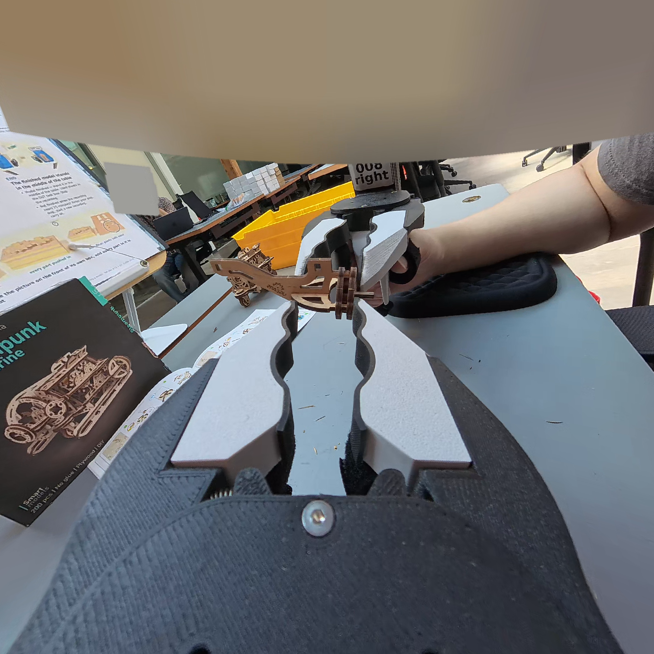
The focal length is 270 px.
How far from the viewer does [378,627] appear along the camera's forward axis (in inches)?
1.52

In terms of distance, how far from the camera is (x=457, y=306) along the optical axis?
296 millimetres

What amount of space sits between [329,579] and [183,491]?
0.034 meters

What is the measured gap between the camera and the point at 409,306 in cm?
32.1

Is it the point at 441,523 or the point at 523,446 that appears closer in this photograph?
the point at 441,523

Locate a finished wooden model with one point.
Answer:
[254, 258]

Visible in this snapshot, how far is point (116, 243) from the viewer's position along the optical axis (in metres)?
0.454

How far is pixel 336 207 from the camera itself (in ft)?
0.818

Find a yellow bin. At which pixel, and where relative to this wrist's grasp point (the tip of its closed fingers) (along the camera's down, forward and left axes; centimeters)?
(282,231), offset (-18.6, 42.1, 9.2)

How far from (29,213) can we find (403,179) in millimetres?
2035

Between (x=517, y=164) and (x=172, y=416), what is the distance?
434.1cm

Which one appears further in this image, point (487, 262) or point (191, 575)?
point (487, 262)

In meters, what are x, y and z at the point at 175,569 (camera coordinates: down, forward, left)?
(0.039, 0.044, 0.024)

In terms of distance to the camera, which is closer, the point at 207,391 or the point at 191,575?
the point at 191,575

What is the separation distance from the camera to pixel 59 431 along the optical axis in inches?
11.38

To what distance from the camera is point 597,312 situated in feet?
0.789

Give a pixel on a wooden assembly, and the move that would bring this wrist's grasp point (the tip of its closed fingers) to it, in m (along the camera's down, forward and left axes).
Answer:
(311, 289), offset (-0.007, -0.002, 0.008)

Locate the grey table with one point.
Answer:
[496, 371]

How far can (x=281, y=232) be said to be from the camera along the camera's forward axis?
0.577m

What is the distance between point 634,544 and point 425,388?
149 millimetres

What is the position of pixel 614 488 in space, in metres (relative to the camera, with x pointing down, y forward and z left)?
(0.086, 0.146, -0.153)

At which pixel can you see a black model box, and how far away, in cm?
(63, 396), 29.3 cm
